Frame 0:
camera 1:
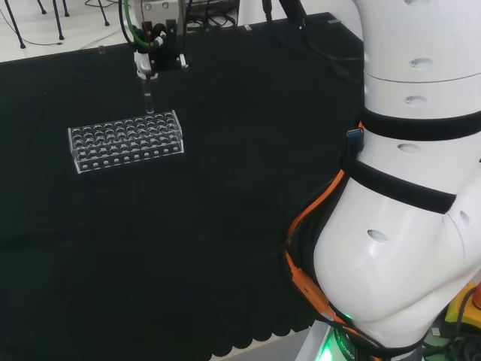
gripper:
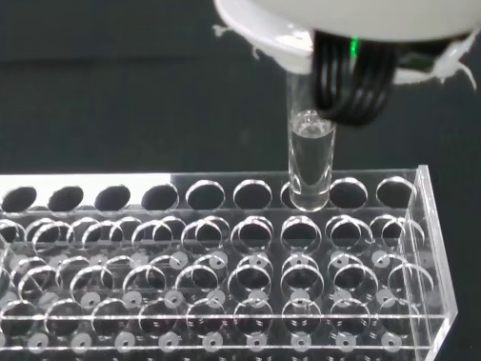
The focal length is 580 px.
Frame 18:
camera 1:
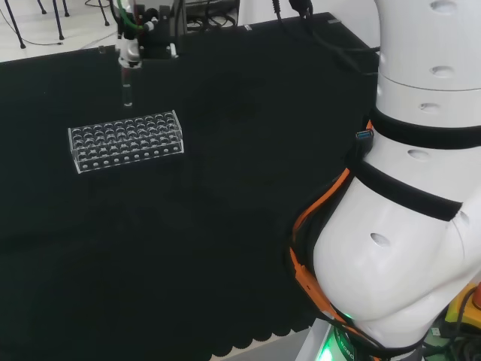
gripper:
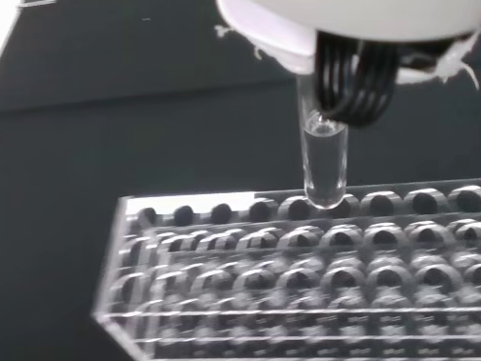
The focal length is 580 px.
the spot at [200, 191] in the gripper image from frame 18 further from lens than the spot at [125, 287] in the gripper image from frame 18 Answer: Yes
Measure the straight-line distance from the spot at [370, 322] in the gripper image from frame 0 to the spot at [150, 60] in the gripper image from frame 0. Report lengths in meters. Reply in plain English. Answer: Close to 0.266 m.
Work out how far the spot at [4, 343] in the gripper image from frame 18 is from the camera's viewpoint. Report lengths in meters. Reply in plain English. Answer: Its depth is about 0.403 m.
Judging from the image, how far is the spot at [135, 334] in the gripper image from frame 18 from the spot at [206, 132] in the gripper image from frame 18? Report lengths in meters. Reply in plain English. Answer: The distance is about 0.184 m.
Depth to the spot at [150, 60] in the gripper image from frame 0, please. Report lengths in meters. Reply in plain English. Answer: It's 0.461 m away.
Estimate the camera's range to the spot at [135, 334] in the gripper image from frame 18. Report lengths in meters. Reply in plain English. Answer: It's about 0.369 m away.
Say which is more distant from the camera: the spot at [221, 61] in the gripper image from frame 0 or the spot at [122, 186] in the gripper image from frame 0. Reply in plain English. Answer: The more distant is the spot at [221, 61] in the gripper image from frame 0.
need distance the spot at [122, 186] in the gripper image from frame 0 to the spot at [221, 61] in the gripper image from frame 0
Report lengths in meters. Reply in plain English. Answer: About 0.142 m.
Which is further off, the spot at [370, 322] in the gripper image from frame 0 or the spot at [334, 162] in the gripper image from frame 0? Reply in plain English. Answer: It would be the spot at [334, 162] in the gripper image from frame 0.
